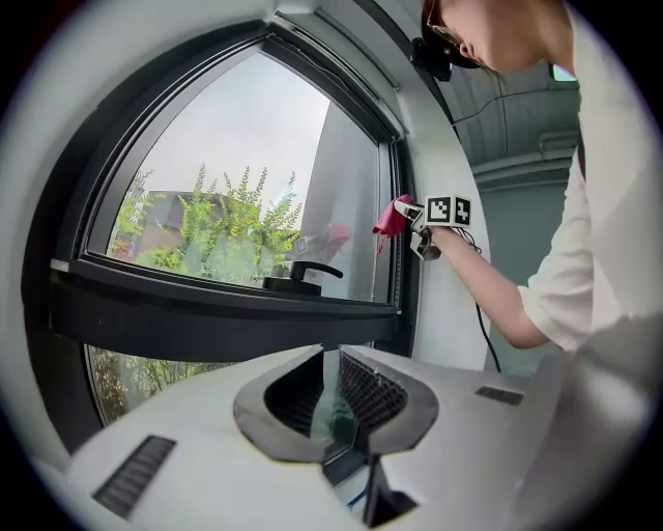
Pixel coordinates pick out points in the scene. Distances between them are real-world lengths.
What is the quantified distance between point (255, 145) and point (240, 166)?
76 mm

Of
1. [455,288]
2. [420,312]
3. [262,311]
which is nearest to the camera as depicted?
[262,311]

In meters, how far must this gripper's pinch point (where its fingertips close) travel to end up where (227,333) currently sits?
0.150

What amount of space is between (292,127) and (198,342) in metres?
0.568

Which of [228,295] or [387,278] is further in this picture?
[387,278]

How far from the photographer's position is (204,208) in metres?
0.262

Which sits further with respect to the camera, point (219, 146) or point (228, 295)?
point (219, 146)

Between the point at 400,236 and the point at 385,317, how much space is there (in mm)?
268

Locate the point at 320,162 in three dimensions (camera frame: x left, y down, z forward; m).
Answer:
(0.030, -0.343, 0.447)

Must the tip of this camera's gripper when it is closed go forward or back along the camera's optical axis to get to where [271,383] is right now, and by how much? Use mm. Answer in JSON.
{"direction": "back", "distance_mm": 54}

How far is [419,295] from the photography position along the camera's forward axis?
18.25 inches

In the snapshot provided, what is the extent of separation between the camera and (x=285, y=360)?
0.080 metres

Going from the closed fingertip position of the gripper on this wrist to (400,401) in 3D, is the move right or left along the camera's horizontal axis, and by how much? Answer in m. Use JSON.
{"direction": "right", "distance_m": 0.021}

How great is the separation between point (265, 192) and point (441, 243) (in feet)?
1.382

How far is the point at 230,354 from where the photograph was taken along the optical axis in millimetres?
167

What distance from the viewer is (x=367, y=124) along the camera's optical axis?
0.534m

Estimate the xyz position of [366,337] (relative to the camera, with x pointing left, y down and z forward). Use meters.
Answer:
(-0.090, 0.172, 0.365)

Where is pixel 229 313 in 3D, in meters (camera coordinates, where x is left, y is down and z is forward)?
(0.124, 0.056, 0.171)

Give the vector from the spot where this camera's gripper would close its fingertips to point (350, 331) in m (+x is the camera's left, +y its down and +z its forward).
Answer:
(-0.037, 0.082, 0.212)

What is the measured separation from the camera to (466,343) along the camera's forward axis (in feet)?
1.105

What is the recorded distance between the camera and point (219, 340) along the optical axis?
15.9 cm

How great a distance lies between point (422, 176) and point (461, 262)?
0.460m

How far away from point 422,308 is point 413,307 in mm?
34

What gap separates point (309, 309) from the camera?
244 millimetres

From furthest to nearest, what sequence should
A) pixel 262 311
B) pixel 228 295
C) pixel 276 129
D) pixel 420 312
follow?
pixel 420 312 → pixel 276 129 → pixel 262 311 → pixel 228 295

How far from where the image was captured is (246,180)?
31.0cm

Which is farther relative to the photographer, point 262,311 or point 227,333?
point 262,311
